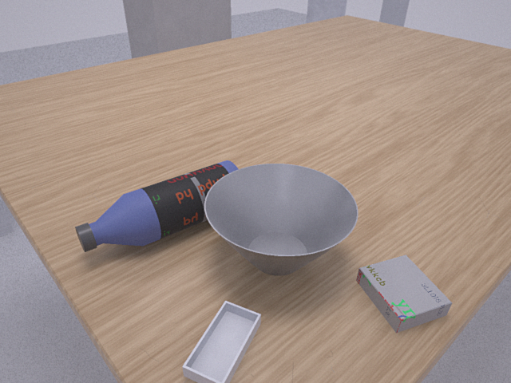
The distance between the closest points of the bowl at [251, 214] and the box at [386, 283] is 4.1 cm.
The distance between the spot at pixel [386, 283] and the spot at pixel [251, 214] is 16.9 cm.
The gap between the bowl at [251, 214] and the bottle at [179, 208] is 2.3 cm.
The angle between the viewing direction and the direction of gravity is 55 degrees.
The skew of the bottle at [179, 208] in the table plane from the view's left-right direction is 35 degrees.
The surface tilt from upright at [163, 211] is 33 degrees.
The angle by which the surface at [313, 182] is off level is 59 degrees.
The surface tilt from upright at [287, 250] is 90 degrees.
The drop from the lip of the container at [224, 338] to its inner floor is 1.2 cm.
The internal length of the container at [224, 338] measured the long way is 7.3 cm.
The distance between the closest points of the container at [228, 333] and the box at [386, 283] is 11.8 cm.
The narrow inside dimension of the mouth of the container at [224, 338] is 3.4 cm.
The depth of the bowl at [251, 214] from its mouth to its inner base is 7.1 cm.
